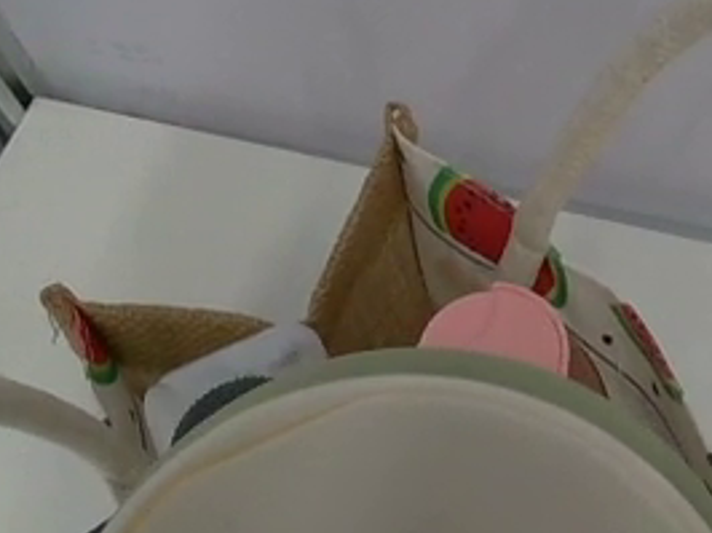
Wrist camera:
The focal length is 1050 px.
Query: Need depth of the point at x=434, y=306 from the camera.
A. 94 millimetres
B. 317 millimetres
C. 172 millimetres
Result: B
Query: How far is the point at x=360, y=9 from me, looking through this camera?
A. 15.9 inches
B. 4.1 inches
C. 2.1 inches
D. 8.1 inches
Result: A
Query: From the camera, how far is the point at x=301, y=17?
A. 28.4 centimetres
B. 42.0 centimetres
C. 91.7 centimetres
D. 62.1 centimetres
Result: B
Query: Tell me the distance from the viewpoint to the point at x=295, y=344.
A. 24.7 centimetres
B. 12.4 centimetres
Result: A
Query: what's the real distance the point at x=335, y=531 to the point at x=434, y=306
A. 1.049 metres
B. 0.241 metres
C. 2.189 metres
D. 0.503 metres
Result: B
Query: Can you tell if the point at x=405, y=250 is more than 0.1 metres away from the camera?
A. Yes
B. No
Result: A
